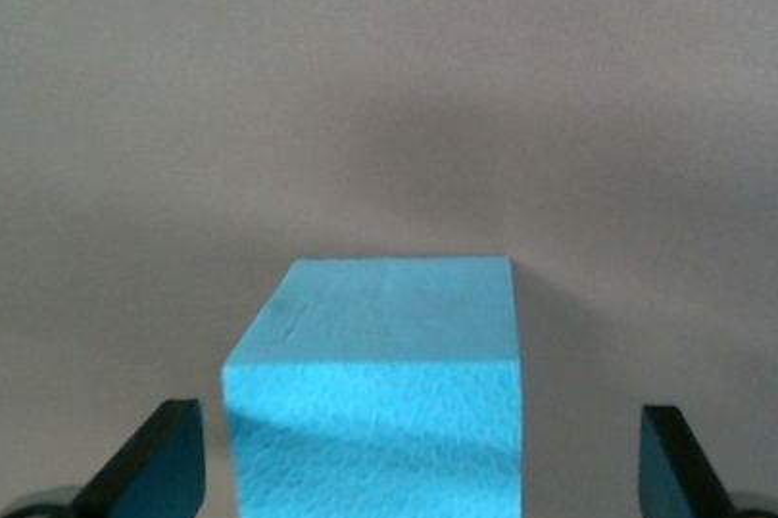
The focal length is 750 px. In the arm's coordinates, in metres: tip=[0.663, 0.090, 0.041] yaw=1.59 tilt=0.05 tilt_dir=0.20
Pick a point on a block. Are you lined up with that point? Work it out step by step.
Block: at (377, 405)
Where the gripper would land: (428, 420)
Error right in the picture: about -0.009 m
Error up in the picture: about 0.013 m
Picture right, in the arm's axes = (cos(yaw), sin(yaw)) = (cos(1.59), sin(1.59)) = (-0.019, 1.000)
Picture up, in the arm's axes = (-sin(yaw), cos(yaw)) = (-1.000, -0.019)
Move = error right * picture right + error up * picture up = -0.009 * (-0.019, 1.000) + 0.013 * (-1.000, -0.019) = (-0.013, -0.009) m
New position = tip + move = (0.663, 0.090) + (-0.013, -0.009) = (0.650, 0.081) m
Distance to move = sqrt((-0.013)^2 + (-0.009)^2) = 0.016 m
Lined up (within 0.02 m)? 0.016 < 0.02, so yes
